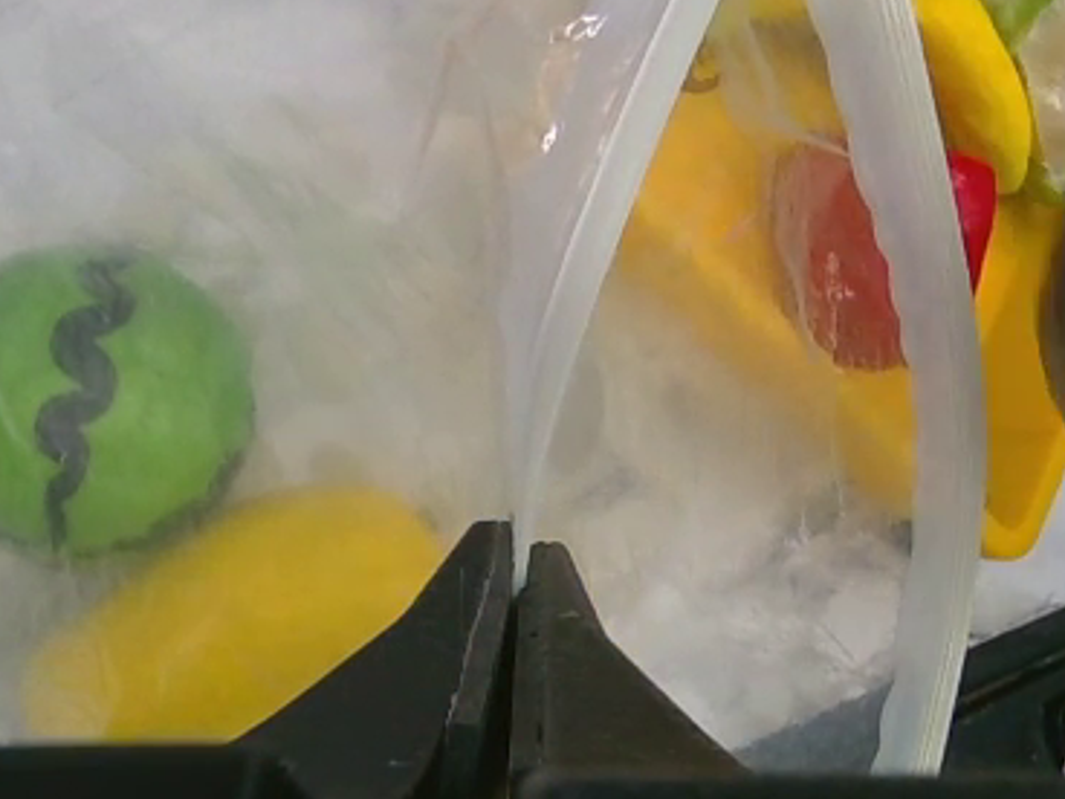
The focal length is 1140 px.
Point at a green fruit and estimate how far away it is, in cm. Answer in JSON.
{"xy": [79, 398], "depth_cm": 30.5}
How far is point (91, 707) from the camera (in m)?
0.299
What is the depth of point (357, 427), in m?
0.316
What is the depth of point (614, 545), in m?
0.414
